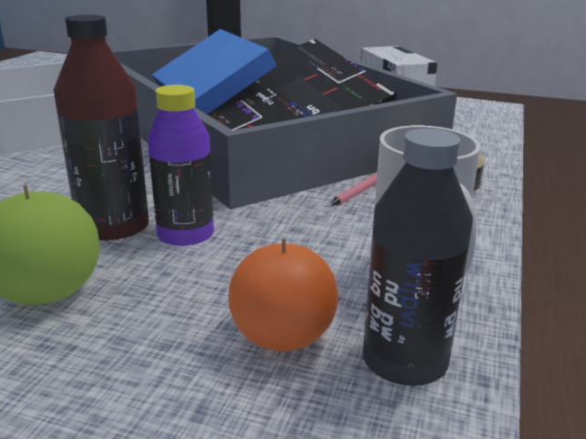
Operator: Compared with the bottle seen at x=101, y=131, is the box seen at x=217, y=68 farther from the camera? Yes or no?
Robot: yes
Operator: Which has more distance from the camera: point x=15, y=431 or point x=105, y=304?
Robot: point x=105, y=304
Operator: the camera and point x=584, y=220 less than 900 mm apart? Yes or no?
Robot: no
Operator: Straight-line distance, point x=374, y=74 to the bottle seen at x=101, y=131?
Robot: 424 mm
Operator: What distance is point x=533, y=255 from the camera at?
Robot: 1929 mm
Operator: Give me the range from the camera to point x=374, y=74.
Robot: 803 mm
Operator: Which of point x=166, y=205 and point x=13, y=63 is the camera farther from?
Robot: point x=13, y=63
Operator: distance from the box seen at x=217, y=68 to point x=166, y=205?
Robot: 274 mm
